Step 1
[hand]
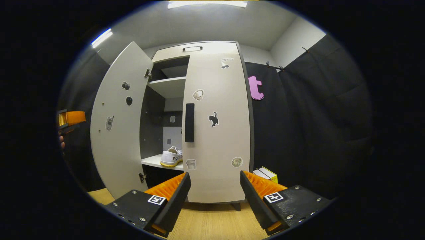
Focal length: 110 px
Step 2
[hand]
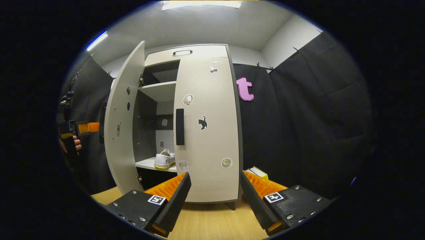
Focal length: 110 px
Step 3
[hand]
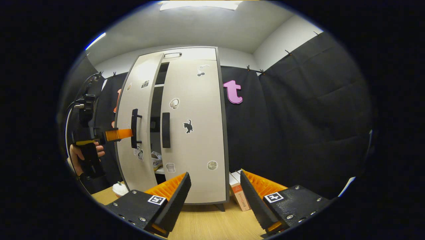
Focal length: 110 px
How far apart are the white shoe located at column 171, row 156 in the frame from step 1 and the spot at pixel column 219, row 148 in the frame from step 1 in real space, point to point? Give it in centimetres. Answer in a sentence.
That's roughly 22.7 cm.
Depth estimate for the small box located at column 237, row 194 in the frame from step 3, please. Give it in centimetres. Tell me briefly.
40.4 cm.
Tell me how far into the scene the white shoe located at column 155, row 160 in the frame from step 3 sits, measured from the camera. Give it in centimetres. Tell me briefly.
Approximately 42.7 cm.
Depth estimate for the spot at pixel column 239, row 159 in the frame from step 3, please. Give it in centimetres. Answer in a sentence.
It's 82.2 cm away.
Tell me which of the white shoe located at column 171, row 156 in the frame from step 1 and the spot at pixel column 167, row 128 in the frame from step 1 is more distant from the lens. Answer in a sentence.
The spot at pixel column 167, row 128 in the frame from step 1 lies farther out.
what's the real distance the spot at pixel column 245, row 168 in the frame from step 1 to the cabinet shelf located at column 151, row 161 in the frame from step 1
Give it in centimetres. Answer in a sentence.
I'd say 45.4 cm.
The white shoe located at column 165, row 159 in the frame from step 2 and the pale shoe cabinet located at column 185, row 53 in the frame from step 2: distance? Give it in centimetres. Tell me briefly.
approx 64.9 cm
